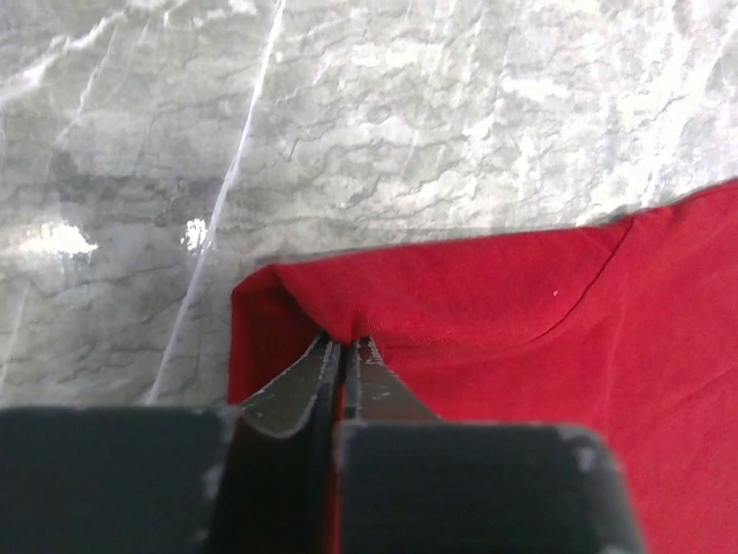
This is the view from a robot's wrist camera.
Which one is less deep in the scene, the spot at pixel <496, 274> or the spot at pixel <472, 440>?
The spot at pixel <472, 440>
Taking depth into account, what's the distance between the spot at pixel <542, 405> and the spot at pixel <675, 401>? No need to be exact.
5 inches
Estimate depth: the spot at pixel <542, 405>. No need to be exact.
9 inches
Which object lies further away from the lens, the spot at pixel <675, 401> or the spot at pixel <464, 167>?
The spot at pixel <675, 401>
is the spot at pixel <685, 120> more distant from the lens than the spot at pixel <528, 192>
Yes
Quick check: how far is the spot at pixel <464, 167> from the spot at pixel <472, 440>? No need to be exact.
7 inches
